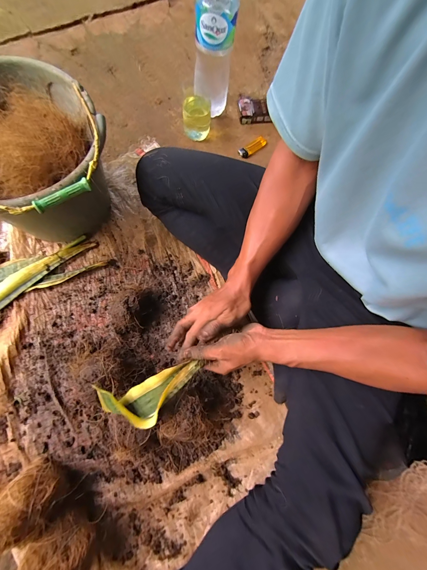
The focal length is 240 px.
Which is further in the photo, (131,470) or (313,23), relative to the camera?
(131,470)

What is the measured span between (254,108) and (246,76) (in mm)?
153

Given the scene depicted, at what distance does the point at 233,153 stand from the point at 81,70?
0.493m

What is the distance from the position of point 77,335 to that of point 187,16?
102.8cm

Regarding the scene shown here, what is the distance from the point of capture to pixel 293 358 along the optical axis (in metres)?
0.342

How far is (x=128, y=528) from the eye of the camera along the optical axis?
401mm

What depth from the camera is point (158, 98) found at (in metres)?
0.660

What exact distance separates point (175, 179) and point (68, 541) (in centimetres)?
56.2

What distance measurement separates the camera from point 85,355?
0.446 meters

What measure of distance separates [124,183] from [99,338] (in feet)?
1.174

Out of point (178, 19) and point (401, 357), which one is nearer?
point (401, 357)

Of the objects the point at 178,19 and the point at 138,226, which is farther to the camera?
the point at 178,19

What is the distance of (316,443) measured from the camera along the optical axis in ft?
1.067

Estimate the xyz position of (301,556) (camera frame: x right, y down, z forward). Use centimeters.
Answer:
(11.1, 34.1, 30.5)

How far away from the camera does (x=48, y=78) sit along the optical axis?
418 mm

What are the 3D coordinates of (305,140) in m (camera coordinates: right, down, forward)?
(0.111, -0.174, 0.292)

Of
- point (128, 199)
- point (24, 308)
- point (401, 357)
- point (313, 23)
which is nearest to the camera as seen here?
point (313, 23)

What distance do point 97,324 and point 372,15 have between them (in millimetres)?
537

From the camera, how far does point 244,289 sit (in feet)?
1.288

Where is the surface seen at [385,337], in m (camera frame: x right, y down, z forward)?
(0.227, 0.070, 0.320)

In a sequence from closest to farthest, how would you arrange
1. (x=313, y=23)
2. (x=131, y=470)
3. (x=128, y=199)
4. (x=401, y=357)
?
(x=313, y=23)
(x=401, y=357)
(x=131, y=470)
(x=128, y=199)

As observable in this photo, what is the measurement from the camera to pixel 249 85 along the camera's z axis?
70.2 cm

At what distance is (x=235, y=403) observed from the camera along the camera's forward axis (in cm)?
45.9
